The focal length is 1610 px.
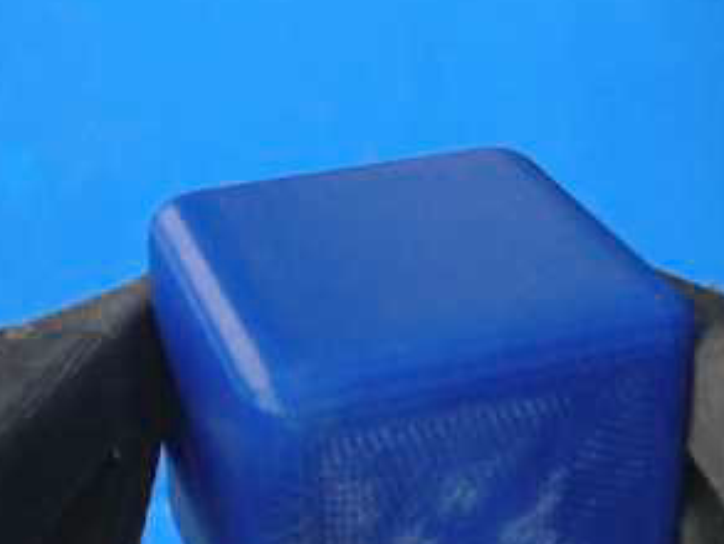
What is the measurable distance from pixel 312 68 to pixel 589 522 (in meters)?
0.29

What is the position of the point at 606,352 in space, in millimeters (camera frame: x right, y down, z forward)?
(19, 6, 127)

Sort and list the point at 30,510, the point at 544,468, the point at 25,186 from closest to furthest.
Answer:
the point at 30,510, the point at 544,468, the point at 25,186

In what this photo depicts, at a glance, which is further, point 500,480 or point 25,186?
point 25,186

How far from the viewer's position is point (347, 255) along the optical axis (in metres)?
0.14

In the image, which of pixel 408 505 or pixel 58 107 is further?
pixel 58 107

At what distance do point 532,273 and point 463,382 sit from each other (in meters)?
0.01

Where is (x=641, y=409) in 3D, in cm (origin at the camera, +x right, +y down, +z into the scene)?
(2.3, 1.1, 13.0)

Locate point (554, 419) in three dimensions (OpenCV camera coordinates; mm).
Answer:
(15, 12, 128)

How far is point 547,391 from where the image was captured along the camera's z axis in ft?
0.41

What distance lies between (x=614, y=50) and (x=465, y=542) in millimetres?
320

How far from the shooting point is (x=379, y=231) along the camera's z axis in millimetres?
141

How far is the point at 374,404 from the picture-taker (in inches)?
4.76

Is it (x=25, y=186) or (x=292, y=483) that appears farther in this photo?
(x=25, y=186)

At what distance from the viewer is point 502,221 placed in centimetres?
14.3

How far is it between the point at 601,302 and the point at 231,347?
30 millimetres

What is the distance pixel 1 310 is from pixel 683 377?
0.28 meters

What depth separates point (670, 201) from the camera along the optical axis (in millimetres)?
423

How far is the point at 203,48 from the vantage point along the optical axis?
0.41 m

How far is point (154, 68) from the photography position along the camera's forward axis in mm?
409

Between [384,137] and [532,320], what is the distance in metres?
0.29

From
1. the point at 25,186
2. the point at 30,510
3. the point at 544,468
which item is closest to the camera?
the point at 30,510

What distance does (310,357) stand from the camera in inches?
4.79
